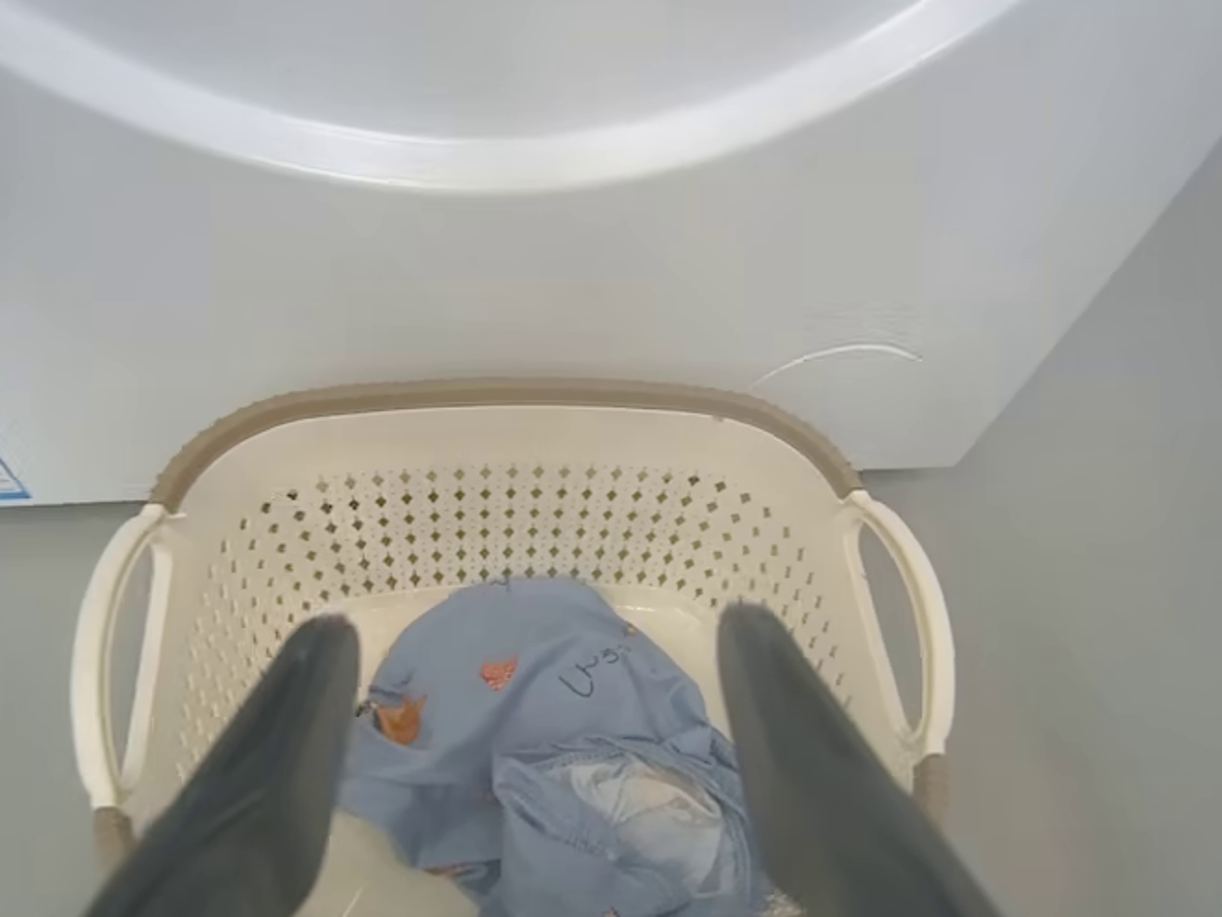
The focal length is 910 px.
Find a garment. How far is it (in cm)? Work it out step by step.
Position in the image: (537, 760)
Edges: (462, 886), (685, 674)
Apparent size = sqrt((685 - 462)^2 + (886 - 674)^2) = 308 px
Physical size: about 13.2 cm
Distance from the camera = focal length * physical size / apparent size = 910 * 13.2 / 308 = 39.0 cm
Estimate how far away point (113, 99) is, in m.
0.27
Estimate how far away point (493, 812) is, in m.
0.35
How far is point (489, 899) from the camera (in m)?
0.34
